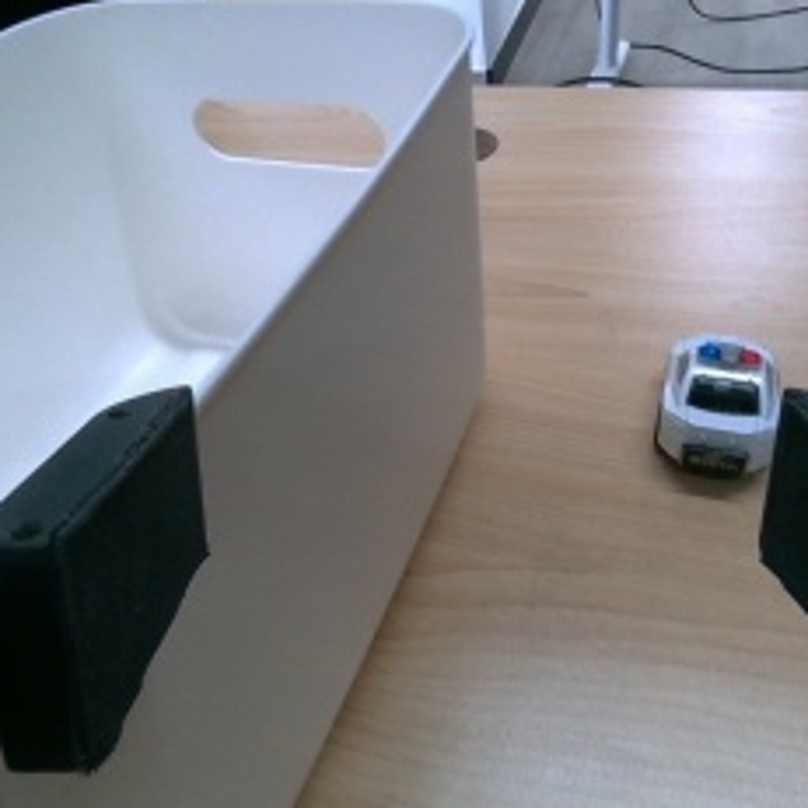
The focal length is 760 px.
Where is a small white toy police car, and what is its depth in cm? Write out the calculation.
Pixel: (722, 386)
Opposite edges: (708, 475), (731, 337)
Apparent size = √((731 − 708)² + (475 − 337)²) = 140 px
Actual size ≈ 4.9 cm
Distance from the camera = focal length × actual size / apparent size = 760 × 4.9 / 140 = 26.6 cm
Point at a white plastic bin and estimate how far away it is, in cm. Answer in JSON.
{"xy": [1, 257], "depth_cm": 29.4}
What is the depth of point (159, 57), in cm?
30.0
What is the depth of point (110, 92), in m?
0.316
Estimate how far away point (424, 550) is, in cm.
27.1
